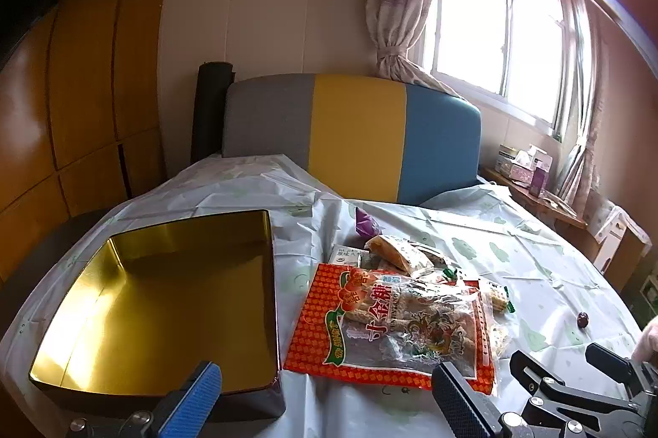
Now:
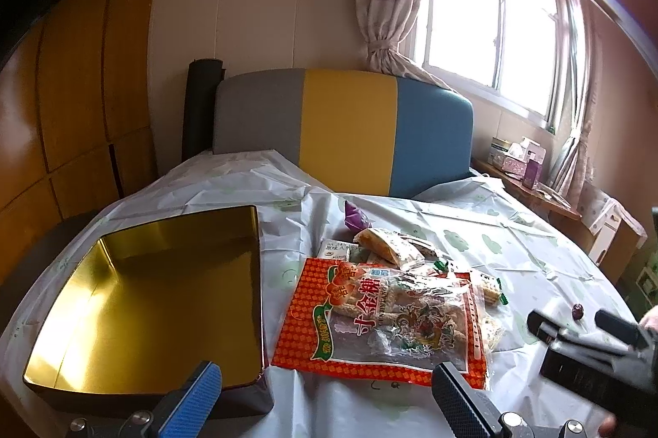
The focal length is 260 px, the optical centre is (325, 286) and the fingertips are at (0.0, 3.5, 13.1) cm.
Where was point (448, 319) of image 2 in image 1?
[458, 326]
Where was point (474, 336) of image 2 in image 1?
[482, 343]
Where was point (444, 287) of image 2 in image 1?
[454, 294]
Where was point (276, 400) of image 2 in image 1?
[288, 404]
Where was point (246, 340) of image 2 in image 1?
[257, 344]
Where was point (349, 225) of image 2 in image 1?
[360, 232]
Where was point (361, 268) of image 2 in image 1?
[372, 275]
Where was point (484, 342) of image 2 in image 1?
[492, 349]
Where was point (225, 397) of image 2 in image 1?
[235, 400]
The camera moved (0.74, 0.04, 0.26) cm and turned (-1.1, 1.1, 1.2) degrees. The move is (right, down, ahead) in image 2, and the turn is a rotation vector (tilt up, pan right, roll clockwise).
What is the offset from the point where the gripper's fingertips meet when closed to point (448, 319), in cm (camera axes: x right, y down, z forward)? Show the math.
Same point in image 1: (458, 326)
Lens distortion: too large to triangulate
Estimated depth ≈ 22.6 cm
Right of the camera ≈ 11.7 cm
Down from the camera ≈ 3.1 cm
From the fingertips = (right, down, depth) - fingertips = (11.7, 3.1, 22.6) - (0.0, 3.5, 13.1) = (11.7, -0.4, 9.5) cm
If I closed now, would that point be between the fingertips? no
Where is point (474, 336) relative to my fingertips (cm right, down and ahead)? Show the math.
Same point in image 1: (482, 343)
Lens distortion: too large to triangulate
Estimated depth ≈ 21.2 cm
Right of the camera ≈ 14.0 cm
Down from the camera ≈ 4.7 cm
From the fingertips = (right, down, depth) - fingertips = (14.0, 4.7, 21.2) - (0.0, 3.5, 13.1) = (14.0, 1.2, 8.1) cm
If I closed now, would that point be between the fingertips? no
